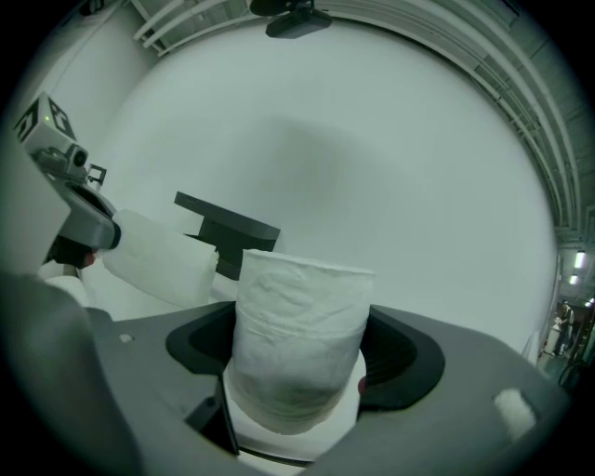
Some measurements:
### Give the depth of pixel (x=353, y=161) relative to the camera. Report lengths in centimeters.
Approximately 24.3 cm.

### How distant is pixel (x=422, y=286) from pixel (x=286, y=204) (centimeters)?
Approximately 31.5 cm.

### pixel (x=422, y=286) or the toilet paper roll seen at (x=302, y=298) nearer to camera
The toilet paper roll seen at (x=302, y=298).

